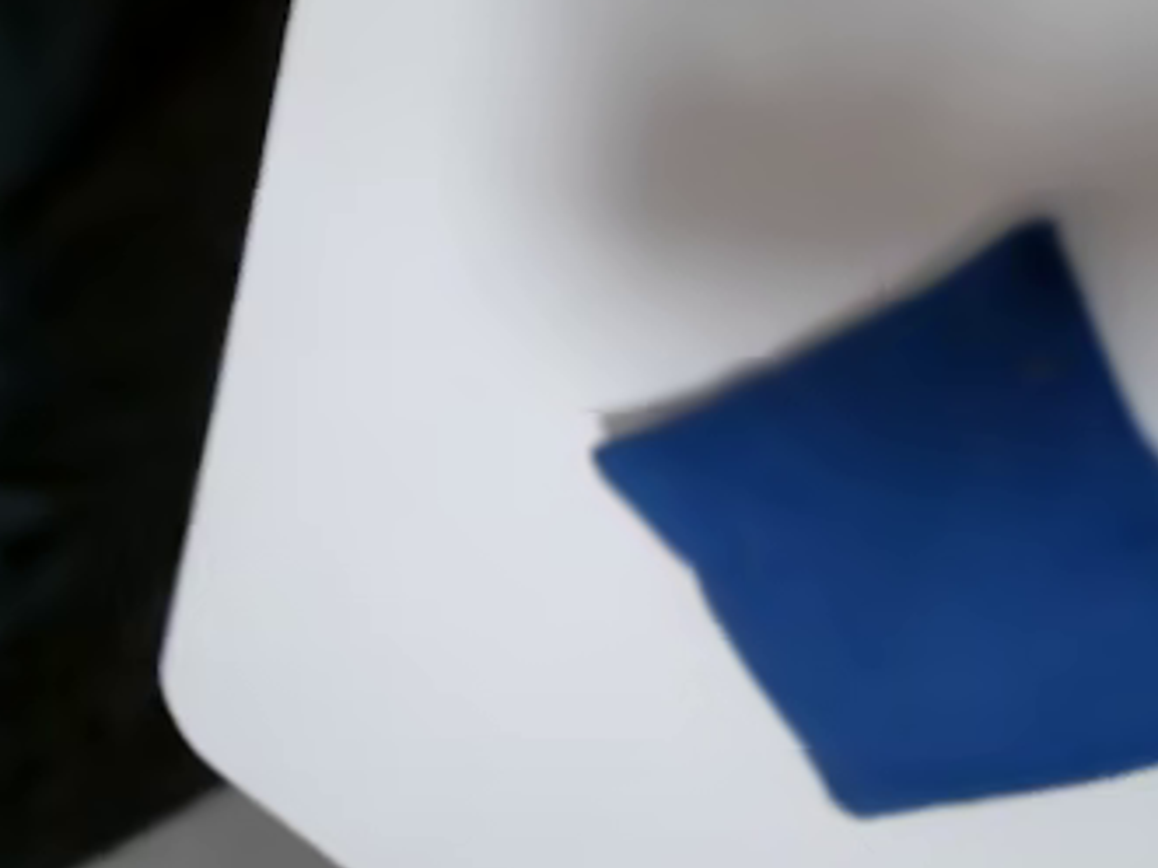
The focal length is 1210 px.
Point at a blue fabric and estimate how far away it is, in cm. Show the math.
Pixel: (928, 523)
Endpoints: (823, 343), (1076, 778)
Size in pixels = √((1076 − 823)² + (778 − 343)²) = 503 px
Actual size ≈ 10.4 cm
Depth = focal length × actual size ÷ size in pixels = 1210 × 10.4 ÷ 503 = 25.0 cm
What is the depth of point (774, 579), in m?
0.269
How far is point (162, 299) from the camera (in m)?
0.545
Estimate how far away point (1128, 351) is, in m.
0.215
